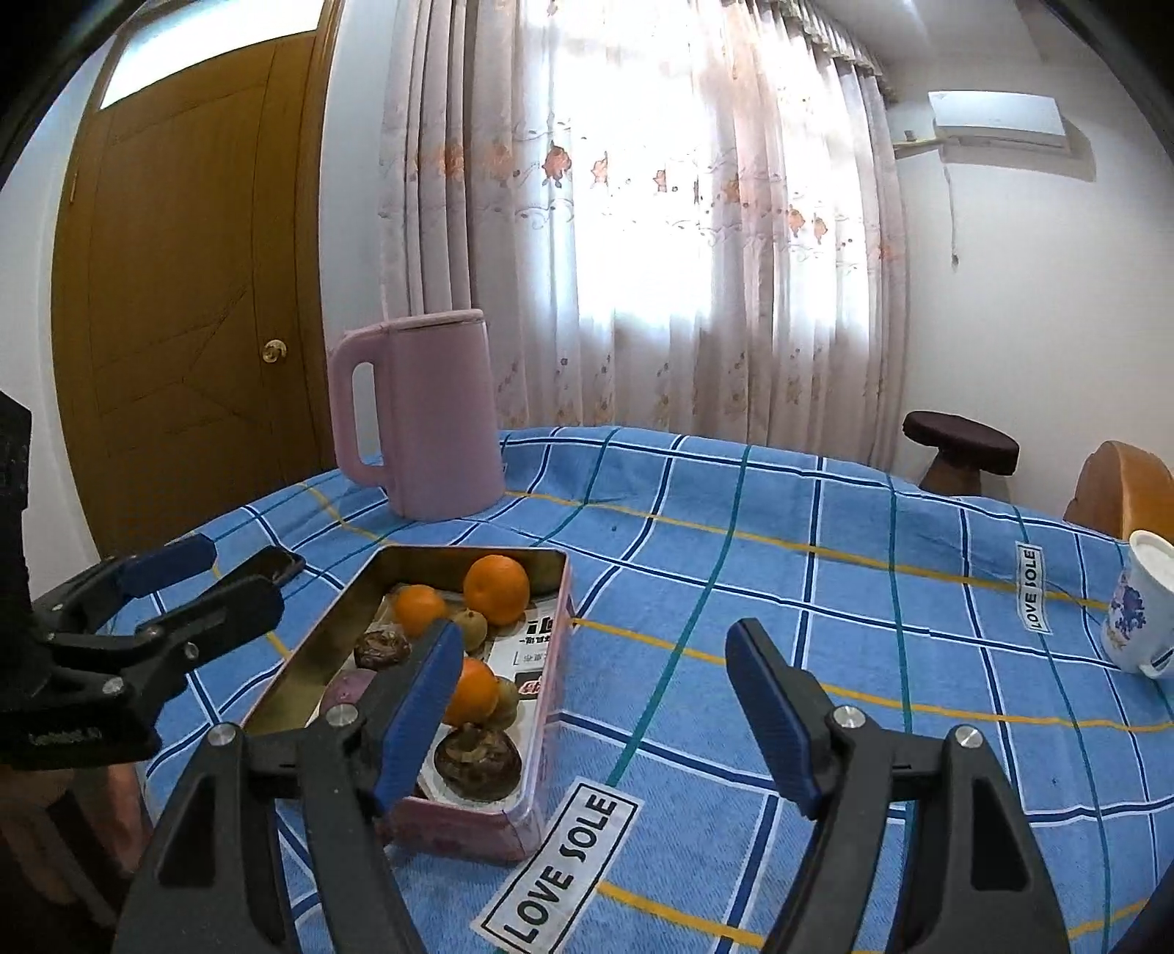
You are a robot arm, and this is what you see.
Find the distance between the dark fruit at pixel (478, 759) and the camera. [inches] 7.1 inches or so.
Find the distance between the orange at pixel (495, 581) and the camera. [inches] 11.5 inches or so.
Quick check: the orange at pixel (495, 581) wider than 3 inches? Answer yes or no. No.
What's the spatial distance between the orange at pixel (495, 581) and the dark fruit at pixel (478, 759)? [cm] roughly 13.1 centimetres
